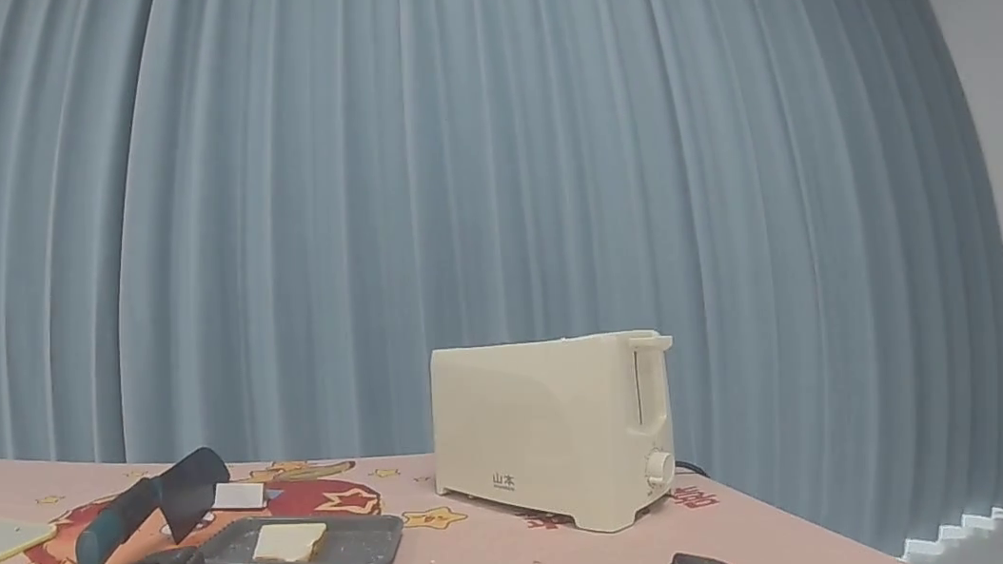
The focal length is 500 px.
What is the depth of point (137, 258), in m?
1.220
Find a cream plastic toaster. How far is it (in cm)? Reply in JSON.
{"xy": [539, 425], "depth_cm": 41.7}
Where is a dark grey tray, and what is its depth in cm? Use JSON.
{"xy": [361, 542], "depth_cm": 37.7}
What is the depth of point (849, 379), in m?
1.295
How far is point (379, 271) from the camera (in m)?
1.260
